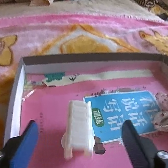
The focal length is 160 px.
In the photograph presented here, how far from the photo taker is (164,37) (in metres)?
0.517

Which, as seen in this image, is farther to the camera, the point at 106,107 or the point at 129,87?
the point at 129,87

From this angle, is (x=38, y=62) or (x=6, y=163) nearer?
(x=6, y=163)

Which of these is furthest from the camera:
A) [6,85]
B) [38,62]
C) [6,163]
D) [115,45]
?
[115,45]

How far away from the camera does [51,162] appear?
0.162 meters

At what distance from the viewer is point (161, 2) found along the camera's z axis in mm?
1376

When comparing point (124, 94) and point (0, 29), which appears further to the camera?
point (0, 29)

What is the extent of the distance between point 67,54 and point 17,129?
0.515 feet

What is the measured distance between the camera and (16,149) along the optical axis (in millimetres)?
74

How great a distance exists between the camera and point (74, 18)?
1.801 feet

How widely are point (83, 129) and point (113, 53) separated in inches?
7.35

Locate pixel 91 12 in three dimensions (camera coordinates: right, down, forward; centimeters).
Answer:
(3.8, -35.5, 73.4)

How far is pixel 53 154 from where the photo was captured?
0.170m

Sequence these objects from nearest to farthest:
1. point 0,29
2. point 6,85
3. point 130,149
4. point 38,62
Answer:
1. point 130,149
2. point 6,85
3. point 38,62
4. point 0,29

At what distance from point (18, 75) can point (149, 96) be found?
0.711 ft

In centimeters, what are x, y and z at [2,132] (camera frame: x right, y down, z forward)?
(-10.7, 6.4, 18.2)

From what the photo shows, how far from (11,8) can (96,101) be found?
2.836 ft

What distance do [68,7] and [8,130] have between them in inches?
31.57

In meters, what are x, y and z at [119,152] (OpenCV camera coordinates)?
(0.044, 0.083, 0.176)

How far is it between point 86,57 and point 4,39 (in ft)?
0.858

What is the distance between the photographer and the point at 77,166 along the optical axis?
0.160 meters

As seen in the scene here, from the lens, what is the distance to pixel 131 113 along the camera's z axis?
22.5 centimetres

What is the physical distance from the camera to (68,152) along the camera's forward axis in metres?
0.144
